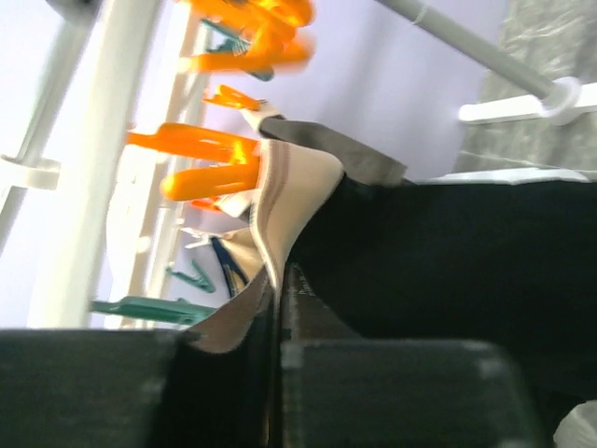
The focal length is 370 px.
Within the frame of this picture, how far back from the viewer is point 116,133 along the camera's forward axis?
12.5 cm

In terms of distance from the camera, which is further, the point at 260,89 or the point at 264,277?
the point at 260,89

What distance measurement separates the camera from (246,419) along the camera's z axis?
64 mm

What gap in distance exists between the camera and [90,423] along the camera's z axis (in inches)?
1.14

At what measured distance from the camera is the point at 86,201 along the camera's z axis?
122 mm

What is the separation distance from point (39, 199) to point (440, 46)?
690 mm

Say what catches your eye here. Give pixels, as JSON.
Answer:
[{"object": "orange clothespin", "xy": [213, 181]}]

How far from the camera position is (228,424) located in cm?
5.7

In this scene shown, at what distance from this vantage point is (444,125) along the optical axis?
25.99 inches

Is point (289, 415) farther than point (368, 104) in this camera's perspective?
No

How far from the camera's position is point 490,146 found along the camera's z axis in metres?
0.60

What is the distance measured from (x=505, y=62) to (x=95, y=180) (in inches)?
19.35

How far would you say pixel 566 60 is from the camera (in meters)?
0.52

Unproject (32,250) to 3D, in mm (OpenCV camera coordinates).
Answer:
(-360, 33, 491)

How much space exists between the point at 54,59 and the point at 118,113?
23.8cm

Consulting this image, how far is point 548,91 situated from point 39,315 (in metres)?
0.57

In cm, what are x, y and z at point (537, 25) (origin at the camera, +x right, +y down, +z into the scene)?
(39.5, -33.0, 59.3)

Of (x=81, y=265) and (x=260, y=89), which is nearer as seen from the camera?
(x=81, y=265)
